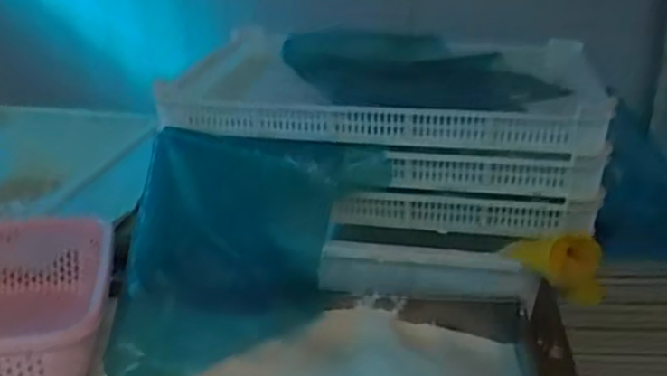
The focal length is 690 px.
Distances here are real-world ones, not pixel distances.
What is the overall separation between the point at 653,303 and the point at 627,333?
0.250ft

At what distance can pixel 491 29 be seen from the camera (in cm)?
115.6

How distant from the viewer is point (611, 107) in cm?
79.2

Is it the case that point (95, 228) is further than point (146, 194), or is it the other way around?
point (95, 228)

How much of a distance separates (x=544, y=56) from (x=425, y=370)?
57.3cm

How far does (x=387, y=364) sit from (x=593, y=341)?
0.728 m

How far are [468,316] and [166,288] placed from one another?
0.379 metres

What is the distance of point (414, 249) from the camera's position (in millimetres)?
860

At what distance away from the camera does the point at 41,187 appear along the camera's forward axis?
154.9 cm

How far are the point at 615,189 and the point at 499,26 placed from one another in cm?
48.1

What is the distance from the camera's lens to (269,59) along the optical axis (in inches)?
44.41

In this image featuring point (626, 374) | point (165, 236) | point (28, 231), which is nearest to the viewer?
point (165, 236)

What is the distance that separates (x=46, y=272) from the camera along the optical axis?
92.4 centimetres

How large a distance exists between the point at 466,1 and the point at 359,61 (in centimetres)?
20.4

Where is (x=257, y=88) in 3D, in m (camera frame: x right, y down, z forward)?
(-0.122, -0.160, 1.107)

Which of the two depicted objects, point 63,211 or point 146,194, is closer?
point 146,194

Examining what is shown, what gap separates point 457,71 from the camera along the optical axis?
110.9 centimetres

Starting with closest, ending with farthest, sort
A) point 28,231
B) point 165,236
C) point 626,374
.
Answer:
point 165,236 < point 28,231 < point 626,374

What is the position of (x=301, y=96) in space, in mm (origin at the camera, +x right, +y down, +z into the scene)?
(-53, -153, 1150)

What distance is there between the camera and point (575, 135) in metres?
0.797

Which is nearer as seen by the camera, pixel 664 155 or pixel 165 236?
pixel 165 236

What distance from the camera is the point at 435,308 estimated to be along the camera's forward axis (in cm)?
88.4

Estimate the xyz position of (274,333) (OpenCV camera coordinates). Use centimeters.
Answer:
(-7.3, 18.0, 85.6)
